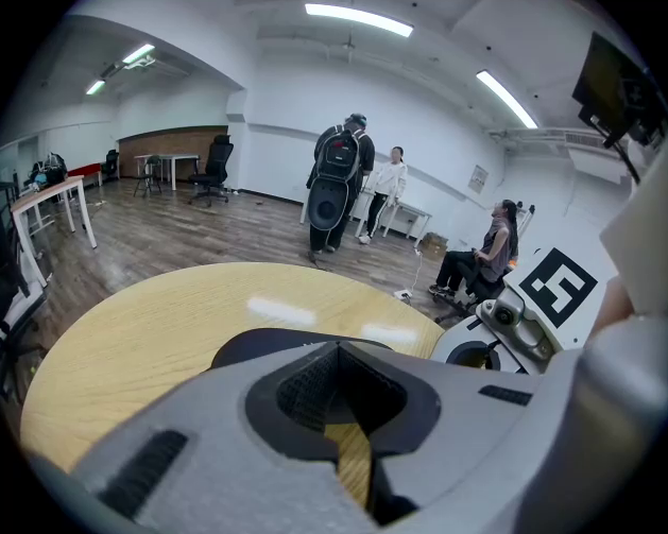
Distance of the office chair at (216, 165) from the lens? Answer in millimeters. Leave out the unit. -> 2016
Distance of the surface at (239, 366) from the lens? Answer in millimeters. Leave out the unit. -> 69
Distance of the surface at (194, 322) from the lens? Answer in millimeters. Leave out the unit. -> 136
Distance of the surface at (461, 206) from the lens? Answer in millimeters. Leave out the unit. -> 3016
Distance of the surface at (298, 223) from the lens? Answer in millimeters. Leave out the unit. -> 2461
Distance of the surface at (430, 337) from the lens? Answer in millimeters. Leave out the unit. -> 221
